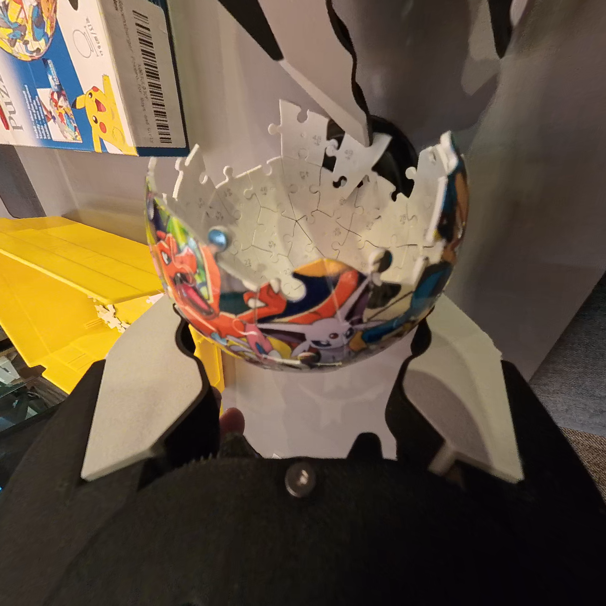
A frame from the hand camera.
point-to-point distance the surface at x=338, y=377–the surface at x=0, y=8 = 36.1 cm
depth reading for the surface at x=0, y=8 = 16.3 cm
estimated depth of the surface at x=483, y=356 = 8.0 cm
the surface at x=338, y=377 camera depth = 25.4 cm
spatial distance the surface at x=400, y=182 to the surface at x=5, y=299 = 47.4 cm
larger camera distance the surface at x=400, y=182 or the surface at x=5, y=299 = the surface at x=5, y=299
